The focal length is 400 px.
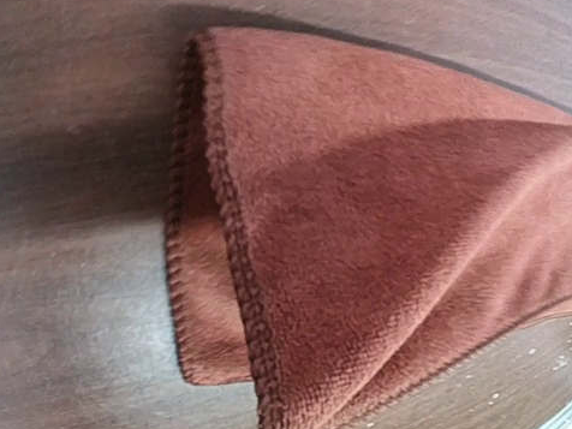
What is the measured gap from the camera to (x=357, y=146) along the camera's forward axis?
14.1cm

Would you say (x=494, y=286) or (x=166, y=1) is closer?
(x=166, y=1)

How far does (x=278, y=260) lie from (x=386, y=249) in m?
0.038

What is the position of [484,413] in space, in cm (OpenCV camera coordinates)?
(17.2, 16.3, 28.6)

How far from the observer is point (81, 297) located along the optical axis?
13.1cm

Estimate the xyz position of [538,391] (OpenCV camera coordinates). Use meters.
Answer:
(0.263, 0.171, 0.331)

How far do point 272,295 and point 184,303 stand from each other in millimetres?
53

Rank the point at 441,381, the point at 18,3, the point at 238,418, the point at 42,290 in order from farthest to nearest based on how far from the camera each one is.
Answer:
the point at 441,381, the point at 238,418, the point at 42,290, the point at 18,3

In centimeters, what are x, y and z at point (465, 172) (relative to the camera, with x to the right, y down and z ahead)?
(7.5, -1.8, 15.7)

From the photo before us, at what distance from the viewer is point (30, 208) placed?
0.383 ft

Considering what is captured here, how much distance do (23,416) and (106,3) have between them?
0.537 ft

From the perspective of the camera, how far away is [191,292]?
0.148 metres

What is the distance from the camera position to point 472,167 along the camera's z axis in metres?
0.160

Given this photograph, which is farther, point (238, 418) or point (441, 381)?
point (441, 381)

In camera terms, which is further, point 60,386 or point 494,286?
point 494,286

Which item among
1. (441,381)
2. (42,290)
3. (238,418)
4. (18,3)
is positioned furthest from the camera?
(441,381)

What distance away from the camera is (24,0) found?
3.91 inches

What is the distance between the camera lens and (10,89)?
0.344 ft

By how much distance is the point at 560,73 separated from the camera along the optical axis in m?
0.218

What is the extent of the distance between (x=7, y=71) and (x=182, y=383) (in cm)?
13.9

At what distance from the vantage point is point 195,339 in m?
0.154

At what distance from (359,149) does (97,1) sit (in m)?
0.103

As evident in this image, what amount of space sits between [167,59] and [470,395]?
29.4 cm
